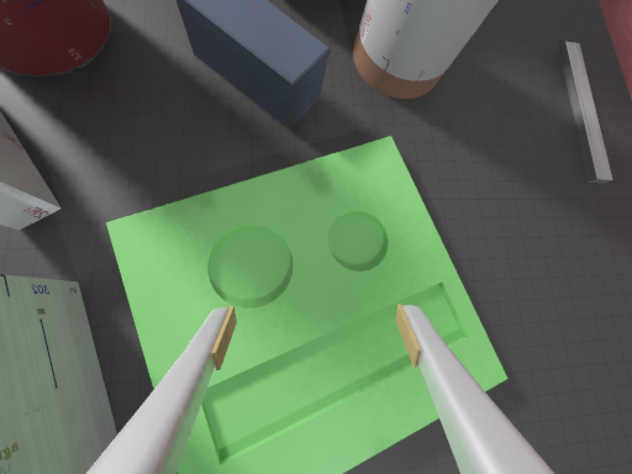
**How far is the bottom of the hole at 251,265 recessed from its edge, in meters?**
0.004 meters

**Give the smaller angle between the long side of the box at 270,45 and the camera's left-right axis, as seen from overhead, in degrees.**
38 deg

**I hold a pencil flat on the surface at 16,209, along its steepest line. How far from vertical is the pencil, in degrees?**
0 deg

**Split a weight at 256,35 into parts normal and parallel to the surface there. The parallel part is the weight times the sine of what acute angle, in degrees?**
0 deg

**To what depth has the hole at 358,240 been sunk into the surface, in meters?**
0.004 meters

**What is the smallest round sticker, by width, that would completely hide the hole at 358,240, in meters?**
0.031 meters

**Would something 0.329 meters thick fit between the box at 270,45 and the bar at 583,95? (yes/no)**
No

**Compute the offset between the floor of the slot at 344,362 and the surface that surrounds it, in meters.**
0.004 meters

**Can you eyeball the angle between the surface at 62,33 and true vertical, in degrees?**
0 deg

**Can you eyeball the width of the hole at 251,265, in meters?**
0.039 meters

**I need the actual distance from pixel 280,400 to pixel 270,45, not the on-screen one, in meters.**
0.160 meters

